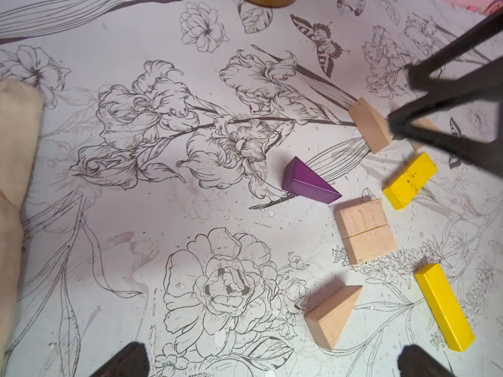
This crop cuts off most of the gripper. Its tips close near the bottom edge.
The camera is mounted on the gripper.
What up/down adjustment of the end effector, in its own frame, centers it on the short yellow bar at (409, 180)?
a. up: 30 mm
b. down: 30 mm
b.
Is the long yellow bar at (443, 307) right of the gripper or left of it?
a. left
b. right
b.
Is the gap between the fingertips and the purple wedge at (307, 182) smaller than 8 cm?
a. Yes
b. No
b.
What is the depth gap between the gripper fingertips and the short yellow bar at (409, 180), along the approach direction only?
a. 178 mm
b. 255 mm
b.
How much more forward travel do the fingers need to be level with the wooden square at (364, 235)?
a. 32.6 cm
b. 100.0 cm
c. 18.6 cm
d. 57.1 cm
c.
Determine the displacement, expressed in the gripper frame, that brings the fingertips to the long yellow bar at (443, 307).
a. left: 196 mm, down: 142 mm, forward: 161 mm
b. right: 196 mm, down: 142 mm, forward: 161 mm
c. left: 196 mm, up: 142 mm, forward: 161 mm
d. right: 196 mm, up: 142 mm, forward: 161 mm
b.
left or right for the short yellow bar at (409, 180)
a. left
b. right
b.
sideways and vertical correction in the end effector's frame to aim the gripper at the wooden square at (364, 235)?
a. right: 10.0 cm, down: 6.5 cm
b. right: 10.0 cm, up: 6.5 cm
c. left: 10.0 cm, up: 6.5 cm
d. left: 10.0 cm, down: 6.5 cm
a.
